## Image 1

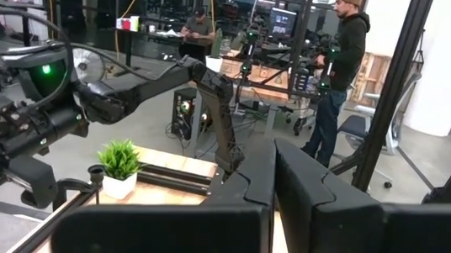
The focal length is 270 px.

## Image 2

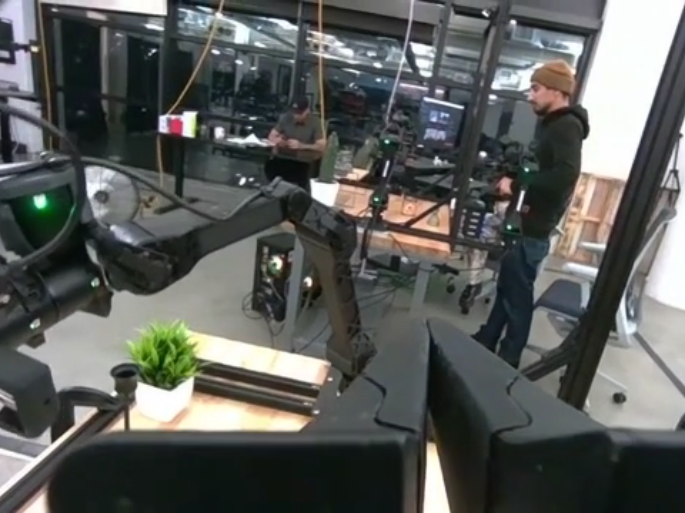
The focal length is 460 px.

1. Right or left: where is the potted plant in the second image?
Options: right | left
left
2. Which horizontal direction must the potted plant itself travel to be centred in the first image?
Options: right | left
right
